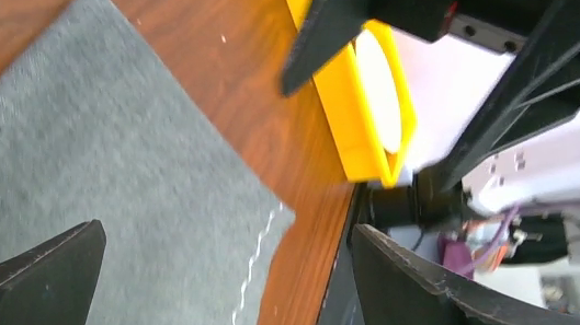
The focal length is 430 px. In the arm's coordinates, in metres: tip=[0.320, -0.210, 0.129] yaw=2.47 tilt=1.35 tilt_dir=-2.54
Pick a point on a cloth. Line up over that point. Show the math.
Cloth: at (87, 131)
Where the gripper would land: (48, 260)
Error right in the image ≈ 0.012 m
Error up in the image ≈ 0.075 m
Image right, in the arm's axes = (cos(yaw), sin(yaw)) = (cos(2.47), sin(2.47)) = (-0.783, 0.622)
Image up, in the arm's axes = (-sin(yaw), cos(yaw)) = (-0.622, -0.783)
Move = error right × image right + error up × image up = 0.012 × (-0.783, 0.622) + 0.075 × (-0.622, -0.783) = (-0.056, -0.051) m
Target = tip + move = (0.320, -0.210) + (-0.056, -0.051) = (0.264, -0.261) m
Length of the move = √((-0.056)² + (-0.051)²) = 0.076 m
Lined up before the move (within 0.02 m)? 0.076 ≥ 0.02, so no
